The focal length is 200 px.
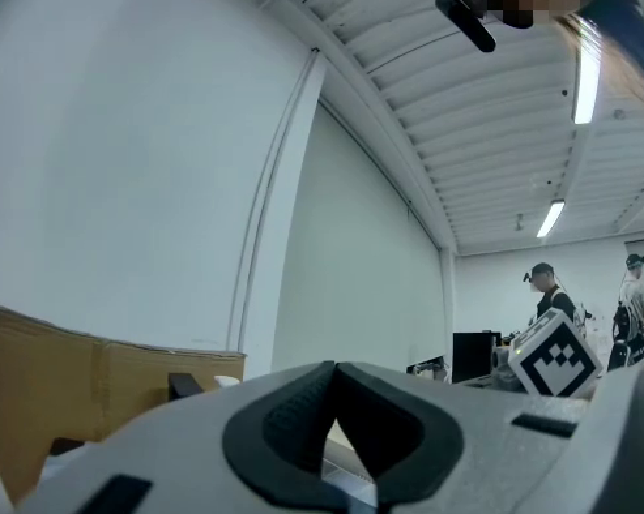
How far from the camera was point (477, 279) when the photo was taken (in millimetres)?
3659

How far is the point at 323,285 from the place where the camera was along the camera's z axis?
103.4 centimetres

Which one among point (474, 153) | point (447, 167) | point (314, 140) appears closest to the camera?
point (314, 140)

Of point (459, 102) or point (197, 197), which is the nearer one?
point (197, 197)

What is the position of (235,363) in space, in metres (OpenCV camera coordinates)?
(-0.211, 0.253, 0.418)

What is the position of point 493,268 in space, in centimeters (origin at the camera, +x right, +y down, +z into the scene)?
(388.8, 21.1, 356.0)

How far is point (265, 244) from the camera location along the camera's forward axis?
55.8 cm

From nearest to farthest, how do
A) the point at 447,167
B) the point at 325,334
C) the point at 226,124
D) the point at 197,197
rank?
1. the point at 197,197
2. the point at 226,124
3. the point at 325,334
4. the point at 447,167

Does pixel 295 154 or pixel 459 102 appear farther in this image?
pixel 459 102

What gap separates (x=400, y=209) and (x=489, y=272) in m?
3.272

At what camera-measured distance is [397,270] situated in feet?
6.080

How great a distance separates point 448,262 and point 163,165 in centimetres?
440.6

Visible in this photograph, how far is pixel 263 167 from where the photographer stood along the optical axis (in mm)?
630

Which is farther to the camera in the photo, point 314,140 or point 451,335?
point 451,335

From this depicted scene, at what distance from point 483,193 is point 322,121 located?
2673mm

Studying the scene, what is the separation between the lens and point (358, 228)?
1.400 m

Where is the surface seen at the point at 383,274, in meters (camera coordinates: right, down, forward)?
(0.518, 0.147, 1.600)

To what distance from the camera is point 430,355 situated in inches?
95.15

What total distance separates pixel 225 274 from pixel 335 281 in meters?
0.711

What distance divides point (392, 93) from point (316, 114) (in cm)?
80.9

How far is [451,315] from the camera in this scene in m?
3.230

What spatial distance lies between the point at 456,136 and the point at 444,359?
141.06 inches

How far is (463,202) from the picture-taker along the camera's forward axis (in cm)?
269.5
